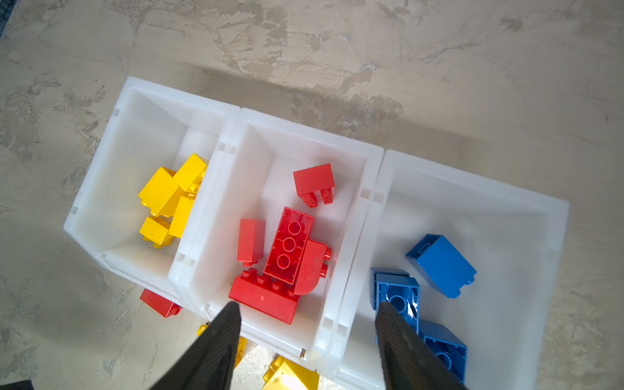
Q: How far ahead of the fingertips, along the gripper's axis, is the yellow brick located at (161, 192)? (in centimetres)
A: 14.7 centimetres
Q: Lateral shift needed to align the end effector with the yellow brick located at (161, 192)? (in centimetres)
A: left: 16.0 centimetres
